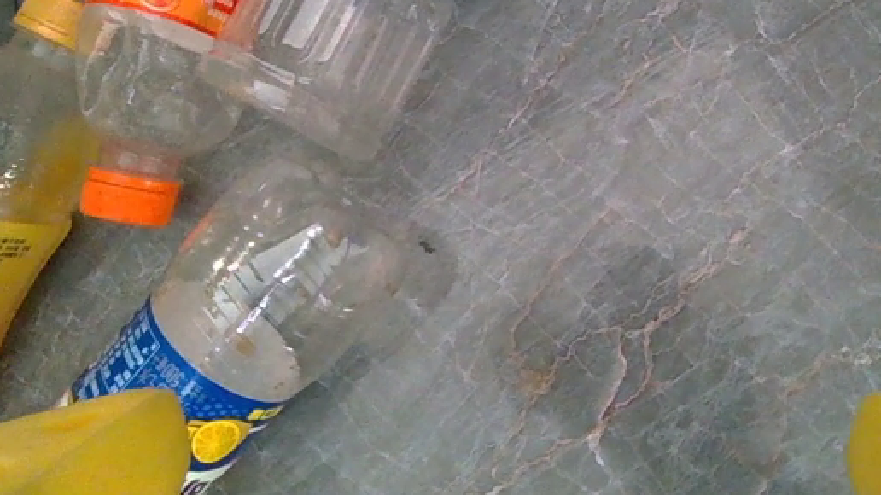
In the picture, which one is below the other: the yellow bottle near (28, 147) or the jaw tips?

The jaw tips.

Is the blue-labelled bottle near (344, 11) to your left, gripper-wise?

Yes.

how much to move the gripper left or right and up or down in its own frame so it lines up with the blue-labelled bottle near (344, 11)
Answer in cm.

5.4 to the left / 2.7 up

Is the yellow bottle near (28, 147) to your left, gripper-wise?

Yes.

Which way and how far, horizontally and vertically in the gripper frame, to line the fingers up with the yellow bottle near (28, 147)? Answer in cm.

17.7 to the left / 2.4 down

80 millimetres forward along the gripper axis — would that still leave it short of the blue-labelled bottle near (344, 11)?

Yes.

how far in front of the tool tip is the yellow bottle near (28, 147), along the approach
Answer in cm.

15.0

